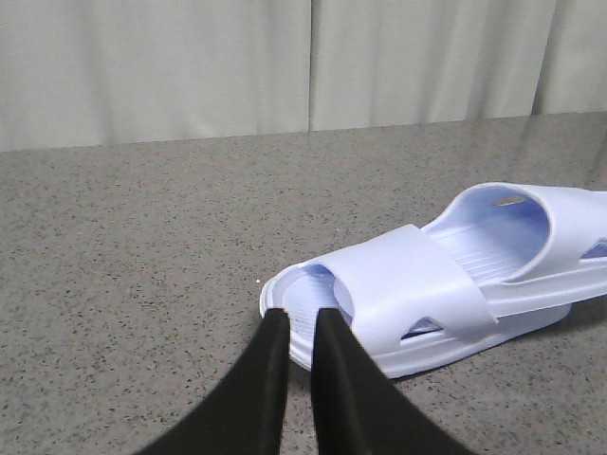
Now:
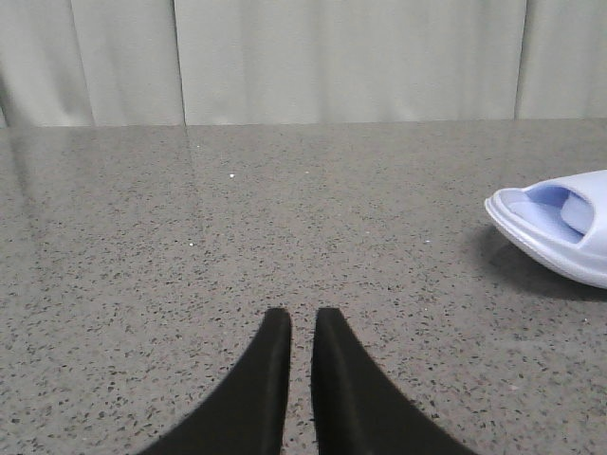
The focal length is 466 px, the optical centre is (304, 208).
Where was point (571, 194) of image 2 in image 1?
[338, 281]
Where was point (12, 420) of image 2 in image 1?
out of view
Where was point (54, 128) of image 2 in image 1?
out of view
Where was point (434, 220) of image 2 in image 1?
[221, 295]
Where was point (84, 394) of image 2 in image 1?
out of view
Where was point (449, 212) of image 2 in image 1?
[236, 280]
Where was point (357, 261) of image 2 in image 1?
[128, 379]
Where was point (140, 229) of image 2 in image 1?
out of view
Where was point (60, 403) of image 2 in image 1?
out of view
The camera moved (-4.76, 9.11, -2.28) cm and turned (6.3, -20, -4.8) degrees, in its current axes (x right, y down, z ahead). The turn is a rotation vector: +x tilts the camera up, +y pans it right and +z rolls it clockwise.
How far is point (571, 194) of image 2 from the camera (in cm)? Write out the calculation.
In image 1: (338, 281)
Lens distortion: small
With the camera's turn undone = (338, 281) rotated by (-6.3, 20, 4.8) degrees = (507, 355)
Parallax in y = 355 − 194 = 161 px
Pixels from centre = 355 − 208 = 147 px
Depth = (focal length × move down − pixels from centre × move ahead) ÷ parallax = (466 × 9.11 − 147 × (-2.28)) ÷ 161 = (4245.26 − (-335.16)) ÷ 161 = 4580.42 ÷ 161 = 28.4 cm
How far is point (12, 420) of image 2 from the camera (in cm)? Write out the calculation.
In image 1: out of view, so can't triangulate
Depth by eye ≈ 19.5 cm
